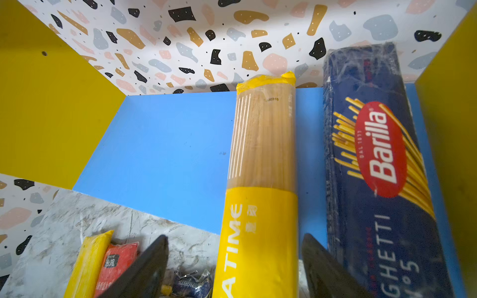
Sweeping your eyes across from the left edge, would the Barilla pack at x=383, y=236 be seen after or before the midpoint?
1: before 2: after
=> 2: after
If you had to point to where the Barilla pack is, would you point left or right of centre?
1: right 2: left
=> 1: right
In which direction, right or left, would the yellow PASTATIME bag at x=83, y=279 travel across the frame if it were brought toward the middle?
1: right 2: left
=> 1: right
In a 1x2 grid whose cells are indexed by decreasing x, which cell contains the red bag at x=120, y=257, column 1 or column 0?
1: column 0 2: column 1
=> 2: column 1
